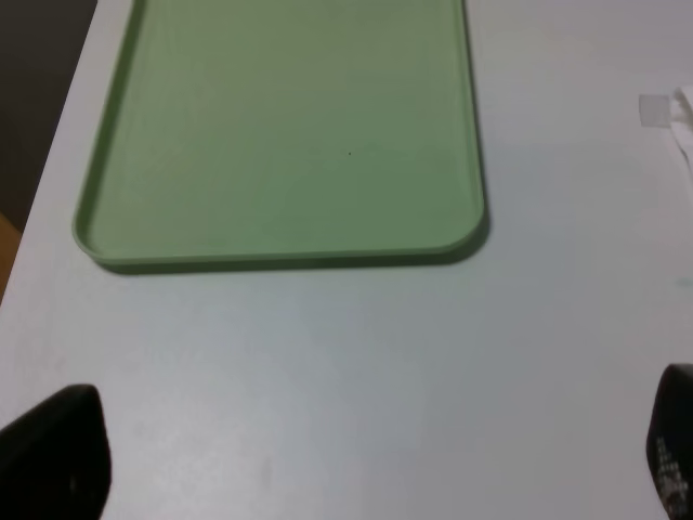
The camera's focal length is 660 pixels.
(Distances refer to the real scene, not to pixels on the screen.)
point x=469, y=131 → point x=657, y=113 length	118 mm
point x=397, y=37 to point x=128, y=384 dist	311 mm
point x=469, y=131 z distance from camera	441 mm
